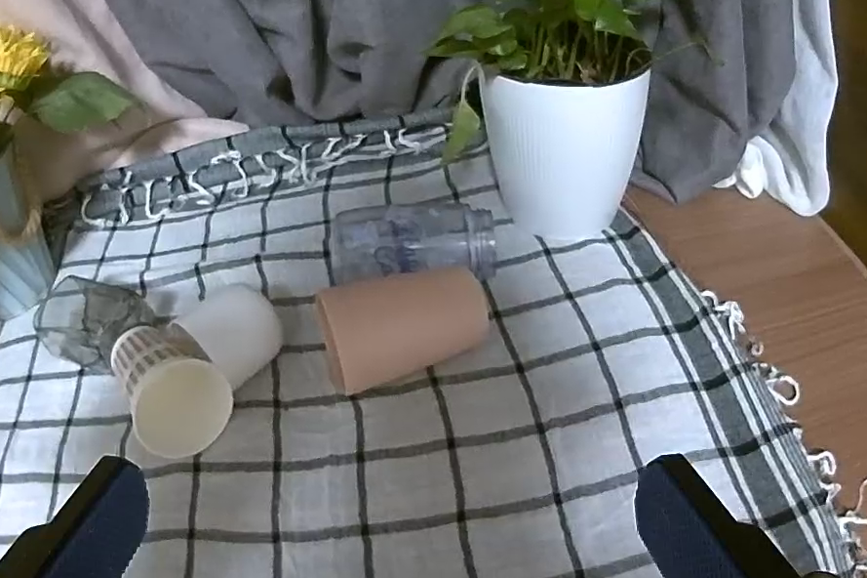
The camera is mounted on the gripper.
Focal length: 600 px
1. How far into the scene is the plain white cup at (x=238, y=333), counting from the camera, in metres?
0.404 m
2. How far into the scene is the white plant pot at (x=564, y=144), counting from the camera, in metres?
0.425 m
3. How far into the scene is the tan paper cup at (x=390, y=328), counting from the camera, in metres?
0.382 m
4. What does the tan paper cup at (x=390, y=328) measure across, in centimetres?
6.6 cm
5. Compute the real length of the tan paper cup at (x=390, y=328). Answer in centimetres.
11.1 cm
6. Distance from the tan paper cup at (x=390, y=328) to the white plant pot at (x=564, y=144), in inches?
7.5 in
